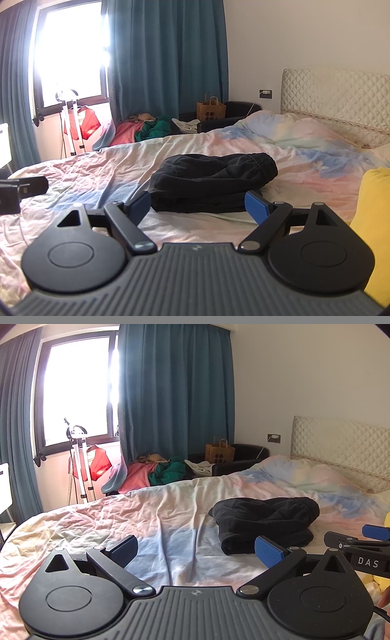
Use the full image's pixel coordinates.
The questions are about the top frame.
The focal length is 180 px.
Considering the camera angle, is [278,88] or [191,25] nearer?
[278,88]

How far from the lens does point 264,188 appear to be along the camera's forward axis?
0.49m

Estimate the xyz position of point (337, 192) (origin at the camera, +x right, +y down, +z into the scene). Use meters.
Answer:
(0.398, 0.121, 0.399)

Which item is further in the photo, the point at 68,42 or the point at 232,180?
the point at 68,42

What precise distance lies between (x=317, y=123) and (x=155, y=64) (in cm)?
159.1

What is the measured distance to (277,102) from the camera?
4.757ft

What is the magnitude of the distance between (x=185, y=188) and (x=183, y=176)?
0.259 feet

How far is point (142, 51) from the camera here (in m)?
1.59

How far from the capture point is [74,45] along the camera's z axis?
4.673ft

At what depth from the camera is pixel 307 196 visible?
0.42 m

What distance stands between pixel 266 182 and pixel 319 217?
34.1 cm

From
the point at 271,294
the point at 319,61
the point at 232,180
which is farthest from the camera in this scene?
the point at 319,61

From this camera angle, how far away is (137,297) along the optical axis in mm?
33

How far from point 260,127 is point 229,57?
1326 mm

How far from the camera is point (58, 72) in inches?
56.16

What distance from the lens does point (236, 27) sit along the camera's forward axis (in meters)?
1.66

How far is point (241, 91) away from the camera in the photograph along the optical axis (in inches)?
75.14

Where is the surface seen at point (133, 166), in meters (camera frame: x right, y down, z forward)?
(-0.256, 0.059, 0.676)

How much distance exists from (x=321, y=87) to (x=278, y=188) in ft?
2.81

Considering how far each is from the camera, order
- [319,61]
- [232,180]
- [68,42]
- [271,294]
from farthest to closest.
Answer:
[68,42]
[319,61]
[232,180]
[271,294]

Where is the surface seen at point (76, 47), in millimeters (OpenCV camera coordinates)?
(-1379, -1163, 1437)

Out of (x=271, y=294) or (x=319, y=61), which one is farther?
(x=319, y=61)

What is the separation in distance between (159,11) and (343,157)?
81.70 inches
